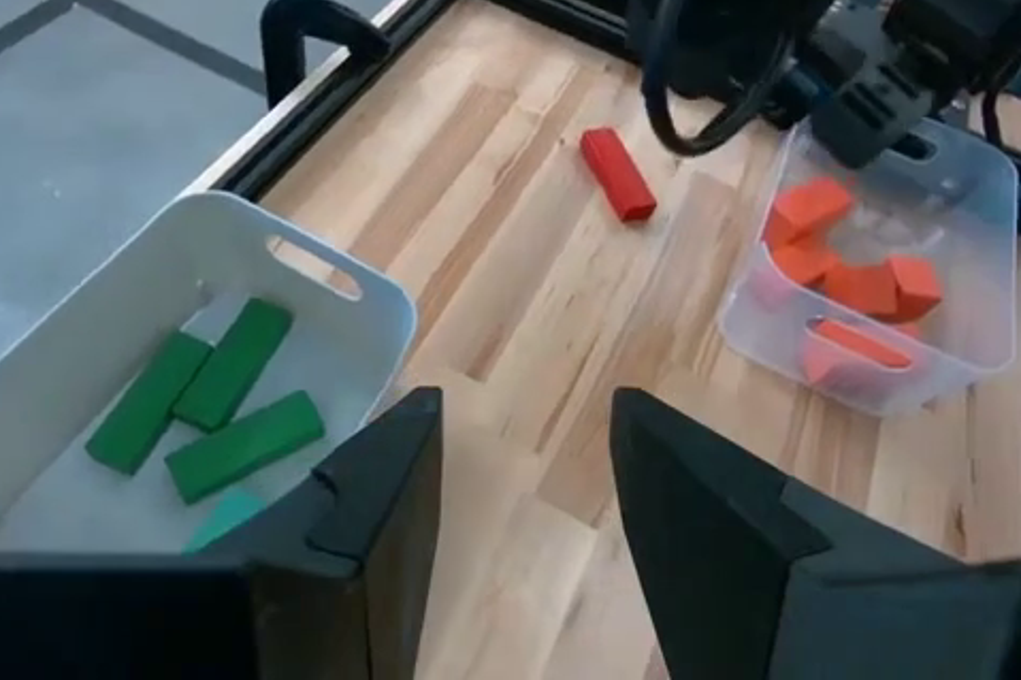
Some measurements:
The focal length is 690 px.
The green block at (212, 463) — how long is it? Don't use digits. seven centimetres
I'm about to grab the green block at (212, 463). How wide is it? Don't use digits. three centimetres
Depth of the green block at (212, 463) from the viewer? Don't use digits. thirty-three centimetres
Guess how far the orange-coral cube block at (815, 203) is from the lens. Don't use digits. forty-seven centimetres
